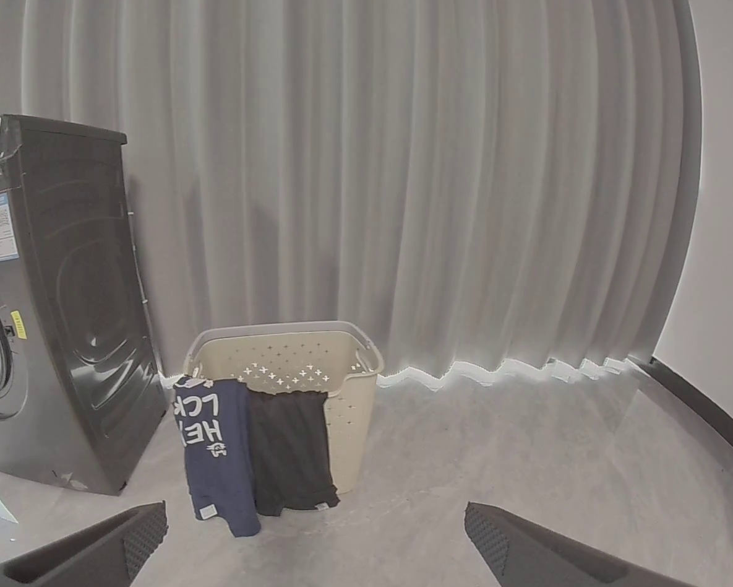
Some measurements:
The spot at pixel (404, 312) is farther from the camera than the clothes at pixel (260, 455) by 621 mm.
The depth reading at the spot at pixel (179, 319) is 995 mm.
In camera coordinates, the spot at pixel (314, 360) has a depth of 792 mm.
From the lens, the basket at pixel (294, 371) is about 786 mm away.
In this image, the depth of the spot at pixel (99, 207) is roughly 562 mm.
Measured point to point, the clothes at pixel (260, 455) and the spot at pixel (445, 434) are 625 mm apart.
